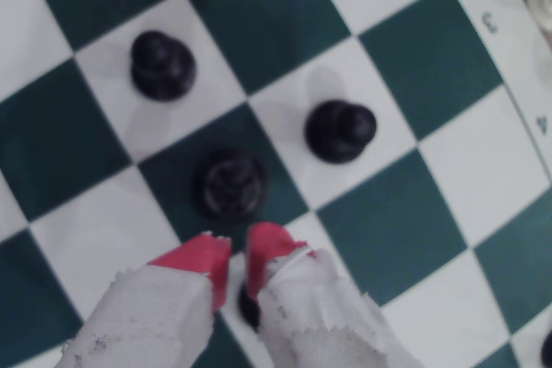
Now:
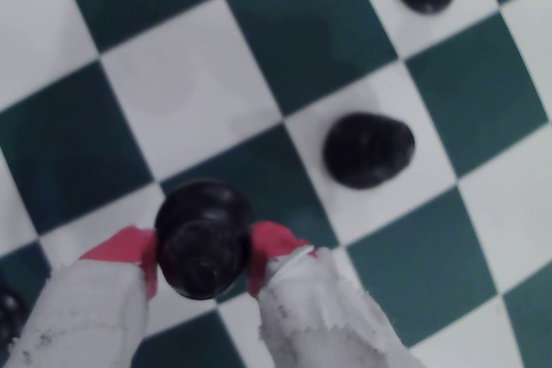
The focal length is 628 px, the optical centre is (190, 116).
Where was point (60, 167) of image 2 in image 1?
[4, 323]
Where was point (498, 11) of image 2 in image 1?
[413, 151]
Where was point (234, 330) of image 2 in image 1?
out of view
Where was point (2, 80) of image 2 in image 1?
out of view
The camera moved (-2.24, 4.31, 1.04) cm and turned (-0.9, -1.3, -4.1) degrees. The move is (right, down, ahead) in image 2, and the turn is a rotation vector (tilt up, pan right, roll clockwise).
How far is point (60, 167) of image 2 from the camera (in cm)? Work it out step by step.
Same point in image 1: (4, 323)
Lens distortion: too large to triangulate
Depth ≈ 16.7 cm
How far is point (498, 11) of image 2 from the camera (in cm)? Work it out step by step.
Same point in image 1: (413, 151)
Lens distortion: too large to triangulate
Depth ≈ 16.1 cm
